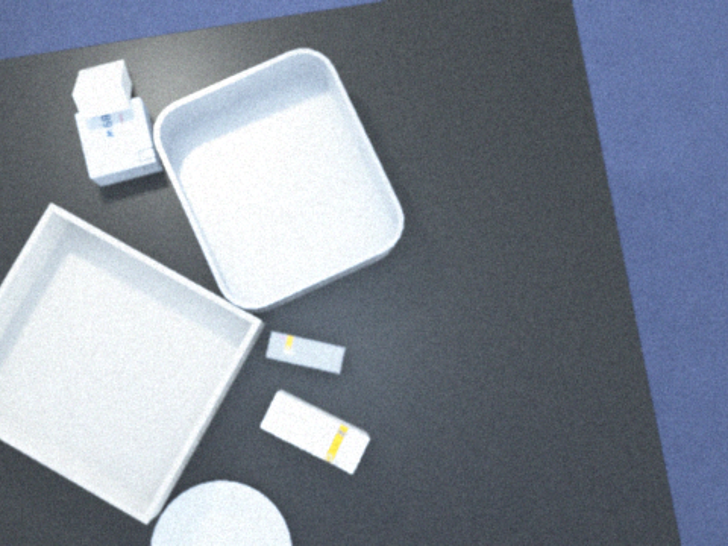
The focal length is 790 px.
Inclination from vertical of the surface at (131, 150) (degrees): 90 degrees
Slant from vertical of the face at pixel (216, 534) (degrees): 90 degrees
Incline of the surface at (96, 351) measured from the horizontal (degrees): 0 degrees
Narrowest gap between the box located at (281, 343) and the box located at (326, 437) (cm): 4cm
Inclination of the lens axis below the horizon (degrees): 83 degrees
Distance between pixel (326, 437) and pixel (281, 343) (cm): 13cm
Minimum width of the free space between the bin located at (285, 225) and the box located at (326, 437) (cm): 11cm
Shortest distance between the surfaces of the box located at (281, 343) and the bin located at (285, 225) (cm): 3cm
